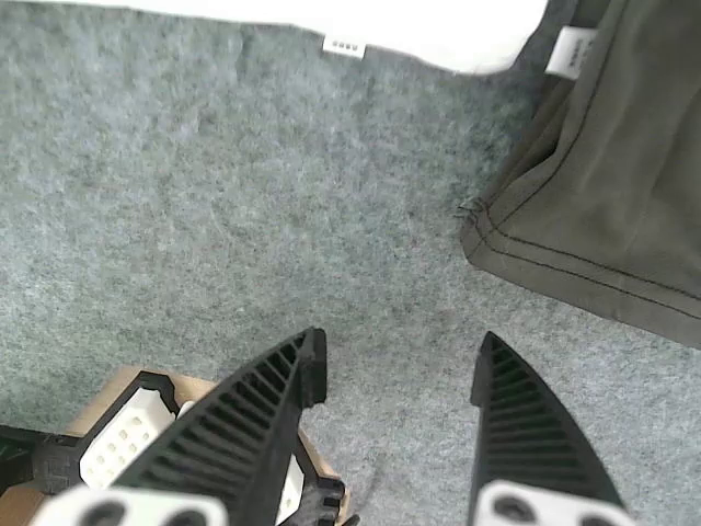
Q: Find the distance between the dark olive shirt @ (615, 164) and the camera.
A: 169 millimetres
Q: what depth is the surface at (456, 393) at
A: 241 millimetres
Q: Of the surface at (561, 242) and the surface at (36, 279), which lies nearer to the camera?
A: The surface at (561, 242)
